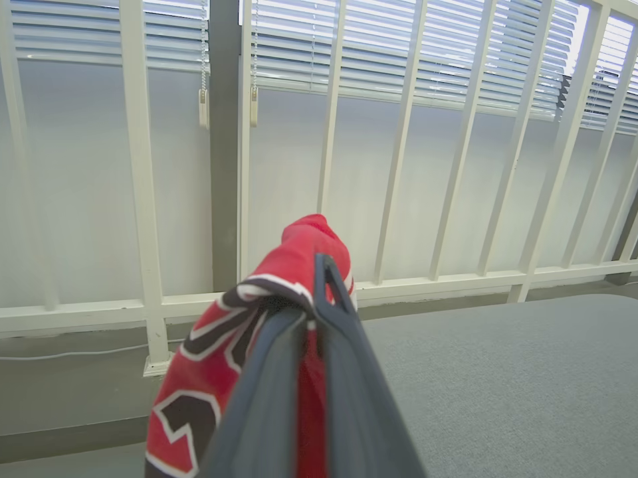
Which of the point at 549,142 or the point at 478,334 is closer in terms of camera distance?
the point at 478,334

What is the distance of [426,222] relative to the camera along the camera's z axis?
109.1cm

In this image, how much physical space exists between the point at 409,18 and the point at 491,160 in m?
0.516

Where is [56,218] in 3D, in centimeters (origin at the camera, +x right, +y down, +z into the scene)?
(-70.5, -5.6, 81.5)

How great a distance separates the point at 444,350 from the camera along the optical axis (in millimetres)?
460

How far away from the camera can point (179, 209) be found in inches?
36.36

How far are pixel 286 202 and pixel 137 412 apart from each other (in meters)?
0.671

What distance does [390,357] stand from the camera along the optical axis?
1.416 feet

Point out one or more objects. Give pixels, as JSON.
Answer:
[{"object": "red fabric", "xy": [300, 251]}]

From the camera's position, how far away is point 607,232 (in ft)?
4.092

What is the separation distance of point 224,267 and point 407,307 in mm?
600

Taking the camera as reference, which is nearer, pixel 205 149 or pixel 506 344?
pixel 506 344

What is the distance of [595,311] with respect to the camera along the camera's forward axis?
654 mm

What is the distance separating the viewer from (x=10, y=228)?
2.571 feet

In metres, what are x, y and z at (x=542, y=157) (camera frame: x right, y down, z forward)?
(0.727, -0.265, 1.086)

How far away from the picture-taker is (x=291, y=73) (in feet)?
2.325

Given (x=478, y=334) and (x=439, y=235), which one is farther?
(x=439, y=235)

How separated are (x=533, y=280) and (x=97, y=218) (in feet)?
4.551
